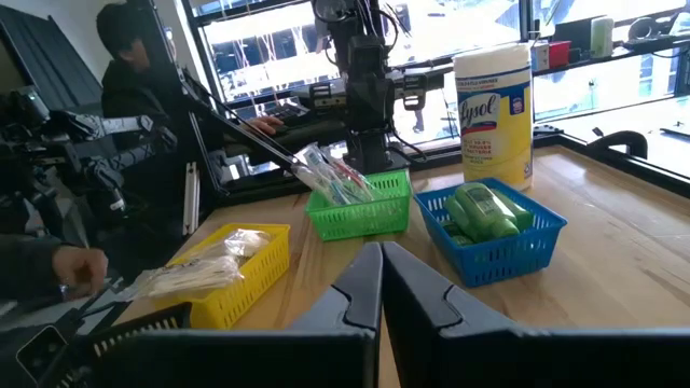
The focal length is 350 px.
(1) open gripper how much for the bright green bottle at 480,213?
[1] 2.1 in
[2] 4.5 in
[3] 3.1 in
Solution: 1
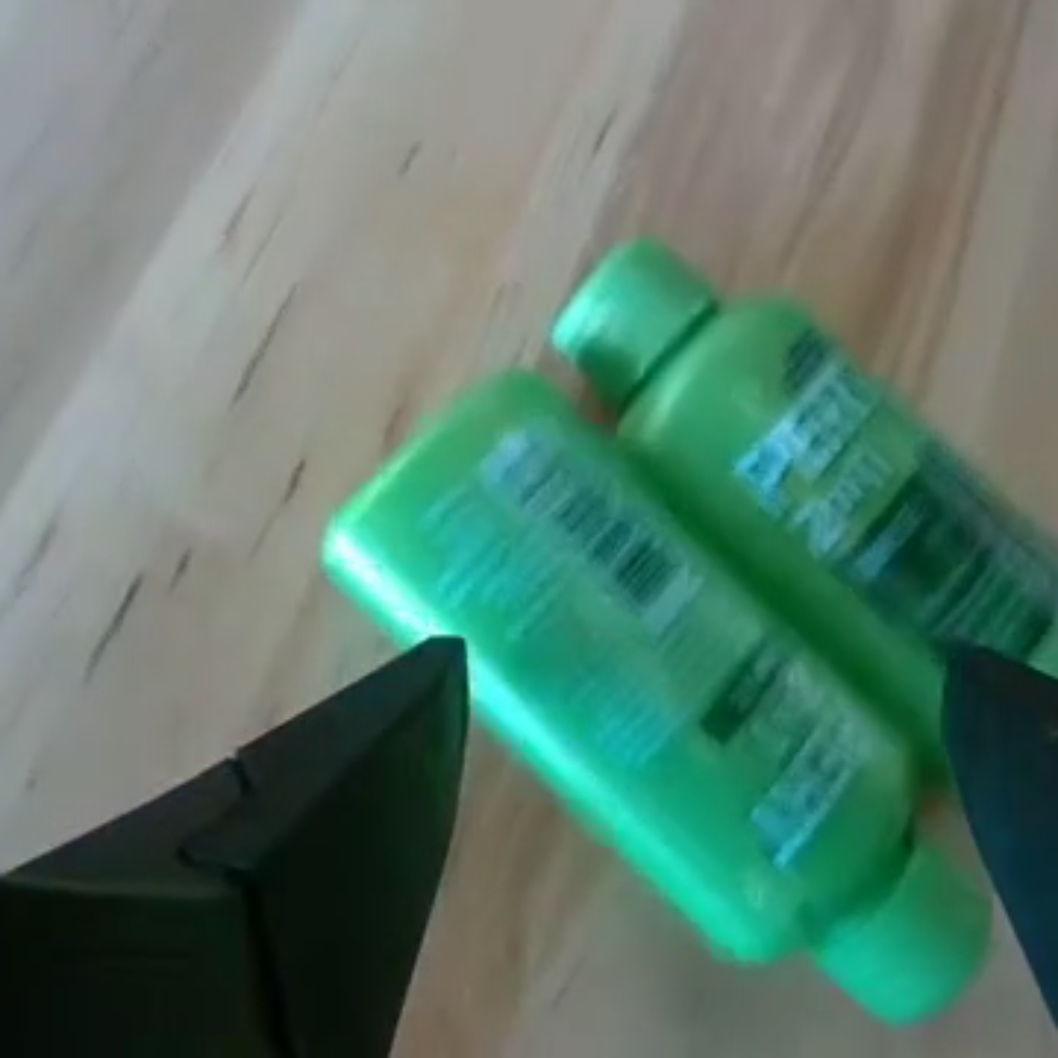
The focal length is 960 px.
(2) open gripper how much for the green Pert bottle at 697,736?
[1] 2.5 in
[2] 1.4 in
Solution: 2
